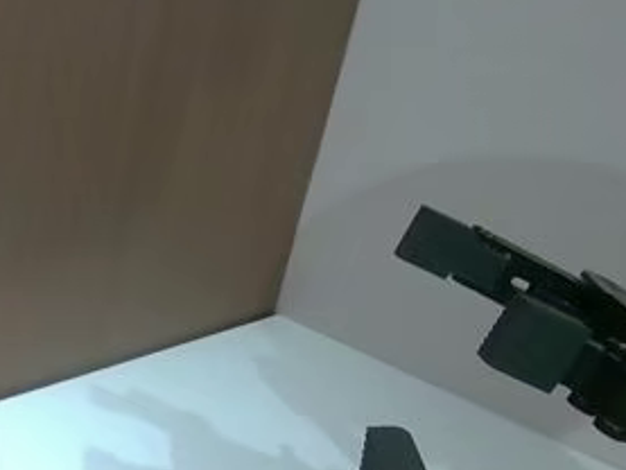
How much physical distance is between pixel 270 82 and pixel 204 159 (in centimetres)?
9.6

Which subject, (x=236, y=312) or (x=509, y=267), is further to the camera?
(x=236, y=312)

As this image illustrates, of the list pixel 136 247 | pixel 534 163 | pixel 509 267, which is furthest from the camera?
pixel 534 163

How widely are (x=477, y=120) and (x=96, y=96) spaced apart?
368 millimetres

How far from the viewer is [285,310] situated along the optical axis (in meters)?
0.936

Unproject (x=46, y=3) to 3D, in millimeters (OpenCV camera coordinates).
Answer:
(-158, -138, 517)

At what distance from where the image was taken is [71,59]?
0.550 metres

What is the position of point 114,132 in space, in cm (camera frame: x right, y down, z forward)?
(-13.9, -7.2, 61.3)

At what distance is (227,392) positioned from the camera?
71.8cm

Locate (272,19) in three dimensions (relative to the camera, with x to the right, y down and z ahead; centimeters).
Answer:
(-3.5, -17.4, 73.5)

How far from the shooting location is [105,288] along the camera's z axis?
2.178 feet

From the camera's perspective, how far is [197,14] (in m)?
0.649

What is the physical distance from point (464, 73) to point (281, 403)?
32.9 centimetres

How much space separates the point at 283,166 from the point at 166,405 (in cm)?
27.7

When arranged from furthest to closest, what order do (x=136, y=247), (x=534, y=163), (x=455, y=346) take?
(x=455, y=346), (x=534, y=163), (x=136, y=247)

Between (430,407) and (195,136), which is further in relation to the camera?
(430,407)

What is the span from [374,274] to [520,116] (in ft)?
0.650

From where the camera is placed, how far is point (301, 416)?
720mm

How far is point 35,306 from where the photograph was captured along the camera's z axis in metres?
0.602

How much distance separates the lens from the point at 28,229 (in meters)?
0.569

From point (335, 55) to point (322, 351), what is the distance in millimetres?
280

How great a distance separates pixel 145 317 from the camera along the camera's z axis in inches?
28.61
